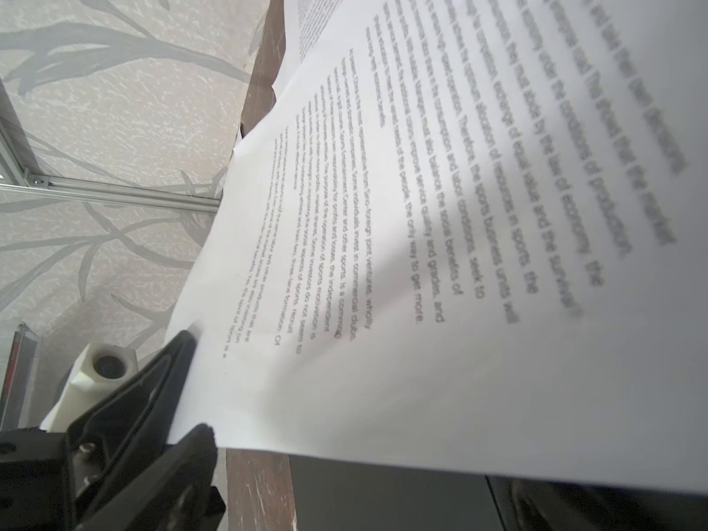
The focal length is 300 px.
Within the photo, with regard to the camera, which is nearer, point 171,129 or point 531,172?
point 531,172

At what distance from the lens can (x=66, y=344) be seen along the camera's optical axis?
60.0cm

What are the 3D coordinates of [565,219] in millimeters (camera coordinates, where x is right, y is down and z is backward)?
(57, -12, -81)

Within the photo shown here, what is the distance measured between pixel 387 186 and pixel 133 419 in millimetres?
177

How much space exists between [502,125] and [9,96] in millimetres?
771

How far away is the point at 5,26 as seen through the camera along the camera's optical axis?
1.347ft

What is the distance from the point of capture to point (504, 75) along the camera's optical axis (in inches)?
3.96

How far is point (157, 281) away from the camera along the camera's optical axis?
0.718 metres

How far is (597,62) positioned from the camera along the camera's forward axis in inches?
3.22

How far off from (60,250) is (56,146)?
20.6 centimetres

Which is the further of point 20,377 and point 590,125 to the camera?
point 20,377

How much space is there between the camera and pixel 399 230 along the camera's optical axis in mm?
119

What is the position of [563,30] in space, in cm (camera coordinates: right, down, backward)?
(6.1, -6.4, -8.8)

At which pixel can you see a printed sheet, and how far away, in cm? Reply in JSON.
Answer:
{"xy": [441, 230], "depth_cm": 10.5}

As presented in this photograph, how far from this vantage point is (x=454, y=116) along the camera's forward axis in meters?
0.112

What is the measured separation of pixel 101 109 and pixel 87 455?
632mm

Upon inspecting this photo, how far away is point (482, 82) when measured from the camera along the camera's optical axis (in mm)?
106

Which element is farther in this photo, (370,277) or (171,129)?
(171,129)
